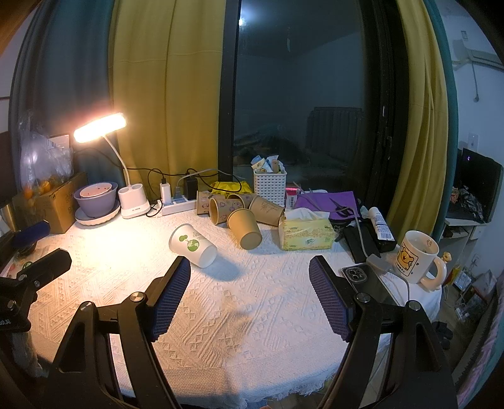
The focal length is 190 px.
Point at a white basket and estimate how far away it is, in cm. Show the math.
Location: (268, 185)
Edges: (254, 188), (284, 189)
Span in pixels = √((284 − 254)² + (189 − 188)²) = 30 px
True span ≈ 9.6 cm
Depth = focal length × true span ÷ span in pixels = 190 × 9.6 ÷ 30 = 60.8 cm
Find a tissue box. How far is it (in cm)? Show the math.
Location: (298, 235)
Edges: (307, 220), (307, 249)
Span in pixels = 249 − 220 = 29 px
True span ≈ 6.5 cm
Depth = focal length × true span ÷ span in pixels = 190 × 6.5 ÷ 29 = 42.6 cm
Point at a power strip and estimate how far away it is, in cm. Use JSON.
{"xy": [179, 205], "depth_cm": 58.0}
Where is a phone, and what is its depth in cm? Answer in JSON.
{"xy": [361, 276], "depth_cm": 32.0}
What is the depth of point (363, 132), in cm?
92.6
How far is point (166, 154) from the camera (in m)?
0.582
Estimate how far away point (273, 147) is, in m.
0.761
